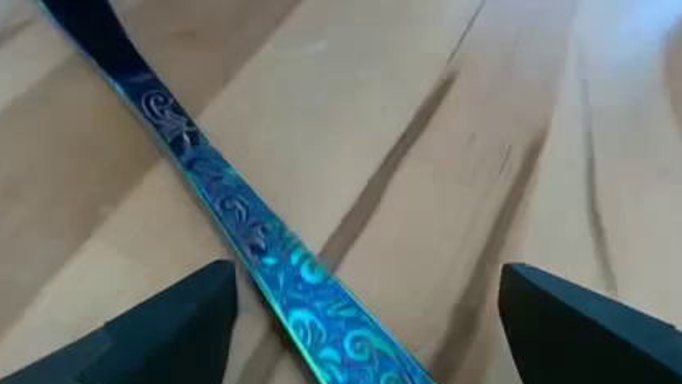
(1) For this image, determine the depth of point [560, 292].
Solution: 9.1 cm
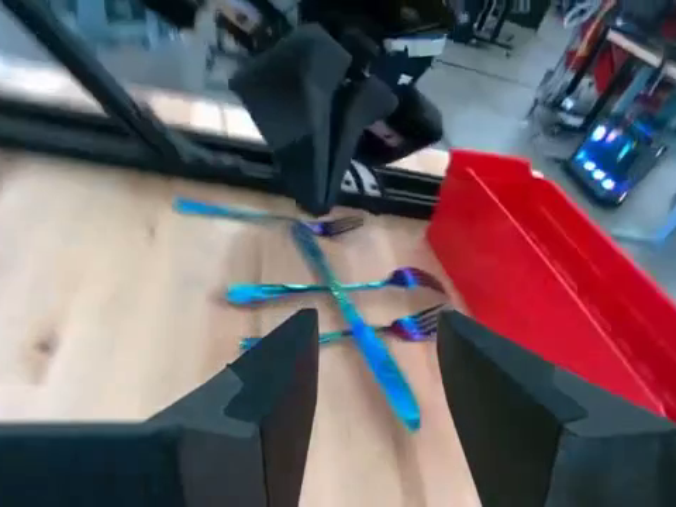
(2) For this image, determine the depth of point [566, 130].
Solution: 392.1 cm
